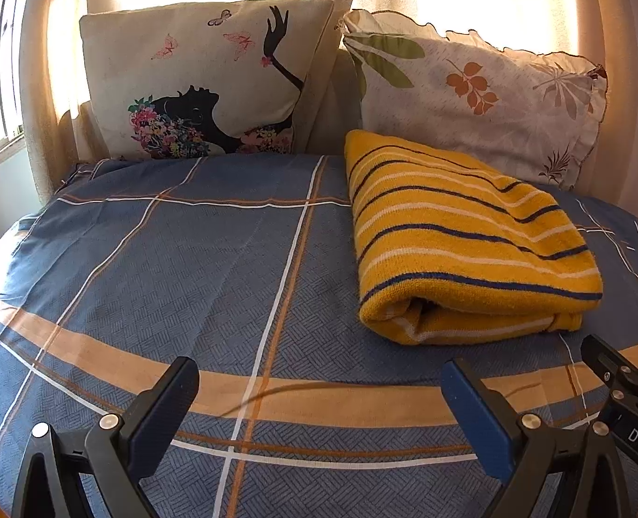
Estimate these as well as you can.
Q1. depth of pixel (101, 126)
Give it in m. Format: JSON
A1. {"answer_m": 0.341}

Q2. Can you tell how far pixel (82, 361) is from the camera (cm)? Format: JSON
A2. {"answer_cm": 13.8}

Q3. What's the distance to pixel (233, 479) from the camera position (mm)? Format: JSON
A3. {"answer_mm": 95}

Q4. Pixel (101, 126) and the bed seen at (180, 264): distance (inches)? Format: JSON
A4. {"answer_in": 14.2}

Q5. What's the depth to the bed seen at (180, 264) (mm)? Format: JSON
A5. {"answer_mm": 219}

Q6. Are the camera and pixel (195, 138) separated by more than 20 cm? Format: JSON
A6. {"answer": true}

